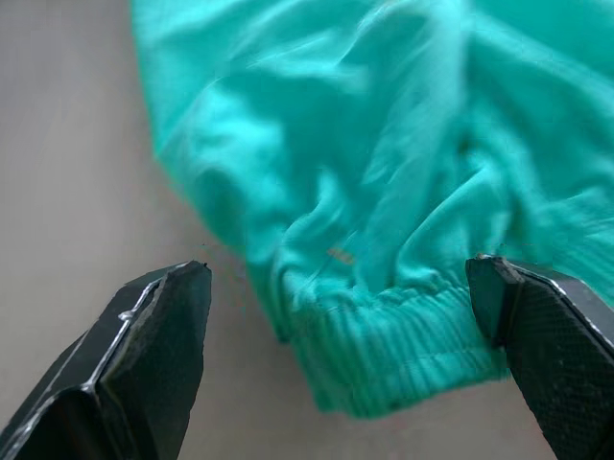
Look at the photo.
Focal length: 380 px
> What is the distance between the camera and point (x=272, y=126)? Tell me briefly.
I'd estimate 11.6 cm.
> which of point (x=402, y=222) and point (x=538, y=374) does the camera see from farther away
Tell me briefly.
Point (x=402, y=222), I'd say.
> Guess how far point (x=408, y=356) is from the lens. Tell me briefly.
8.9 cm or so.
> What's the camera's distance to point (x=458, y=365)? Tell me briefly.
Point (x=458, y=365) sits about 8.8 cm away.
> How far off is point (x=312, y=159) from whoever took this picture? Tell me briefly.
That's 11.3 cm.
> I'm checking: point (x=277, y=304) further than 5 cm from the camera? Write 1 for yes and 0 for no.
1
